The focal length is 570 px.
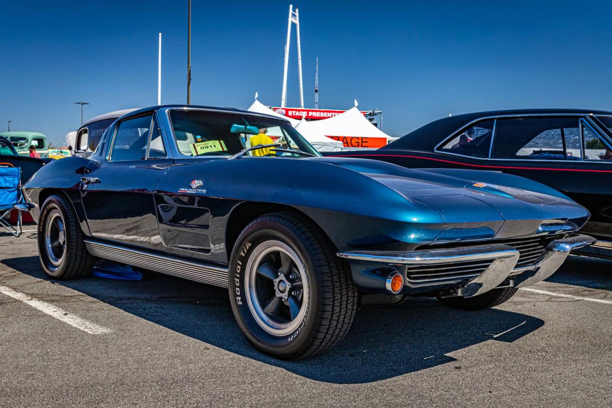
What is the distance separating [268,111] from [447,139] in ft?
79.6

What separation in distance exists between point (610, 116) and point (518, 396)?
339cm

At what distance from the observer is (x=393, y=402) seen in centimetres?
208

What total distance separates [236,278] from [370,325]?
2.86ft

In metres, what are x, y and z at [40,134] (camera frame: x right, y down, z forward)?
(-11.58, -3.04, 24.73)

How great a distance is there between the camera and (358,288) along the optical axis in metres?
2.29

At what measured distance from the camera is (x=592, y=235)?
4.31m

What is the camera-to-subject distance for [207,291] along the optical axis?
3.94 meters

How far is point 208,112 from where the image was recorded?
381 centimetres

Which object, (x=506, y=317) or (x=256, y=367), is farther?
(x=506, y=317)

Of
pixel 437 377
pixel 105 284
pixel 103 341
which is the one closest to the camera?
pixel 437 377

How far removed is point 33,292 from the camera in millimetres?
3902

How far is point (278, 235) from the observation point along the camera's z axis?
248cm

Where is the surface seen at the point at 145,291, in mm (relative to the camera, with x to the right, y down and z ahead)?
(-1122, 614, 3953)

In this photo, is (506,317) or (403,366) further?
(506,317)

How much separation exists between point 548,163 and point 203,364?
3.36m

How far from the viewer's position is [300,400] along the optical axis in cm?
209

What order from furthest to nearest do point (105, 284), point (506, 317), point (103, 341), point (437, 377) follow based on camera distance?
1. point (105, 284)
2. point (506, 317)
3. point (103, 341)
4. point (437, 377)

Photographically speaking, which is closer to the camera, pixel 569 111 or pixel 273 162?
pixel 273 162

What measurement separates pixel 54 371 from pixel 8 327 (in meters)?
0.84

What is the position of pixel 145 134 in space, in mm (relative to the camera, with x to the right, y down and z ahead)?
(-1081, -467, 3820)

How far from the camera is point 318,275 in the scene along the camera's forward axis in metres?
2.31

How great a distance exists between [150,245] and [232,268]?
86 cm
